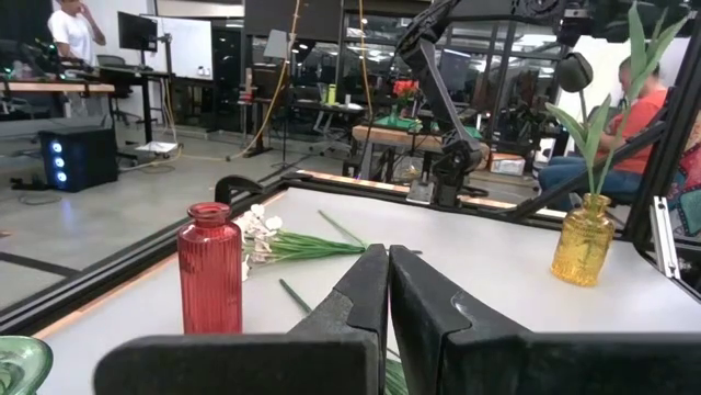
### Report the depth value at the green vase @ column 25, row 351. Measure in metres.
0.138 metres.

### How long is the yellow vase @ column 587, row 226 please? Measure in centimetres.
13.1 centimetres.

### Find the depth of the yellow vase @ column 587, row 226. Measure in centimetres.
49.8 centimetres.

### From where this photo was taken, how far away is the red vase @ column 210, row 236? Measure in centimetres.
28.7 centimetres.

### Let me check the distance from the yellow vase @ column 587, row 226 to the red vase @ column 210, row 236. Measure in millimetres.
493 millimetres.

